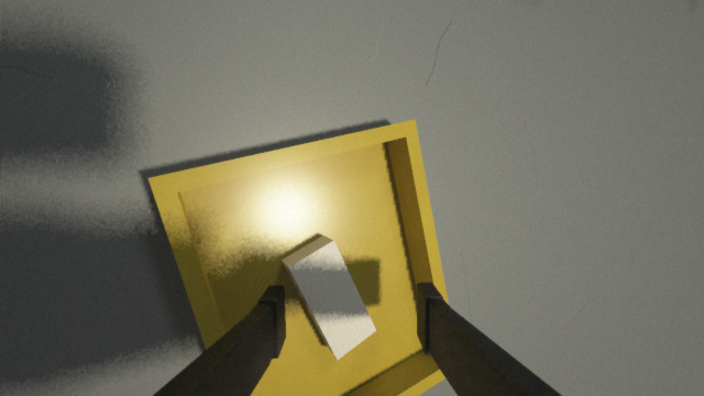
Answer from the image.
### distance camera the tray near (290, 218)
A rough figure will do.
16 cm

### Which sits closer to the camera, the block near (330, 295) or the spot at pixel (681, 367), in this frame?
The block near (330, 295)

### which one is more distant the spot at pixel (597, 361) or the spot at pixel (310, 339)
The spot at pixel (597, 361)

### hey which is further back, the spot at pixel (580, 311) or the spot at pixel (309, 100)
The spot at pixel (580, 311)

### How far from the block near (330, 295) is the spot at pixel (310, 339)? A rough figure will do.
3 cm

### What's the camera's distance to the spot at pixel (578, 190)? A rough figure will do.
26 cm

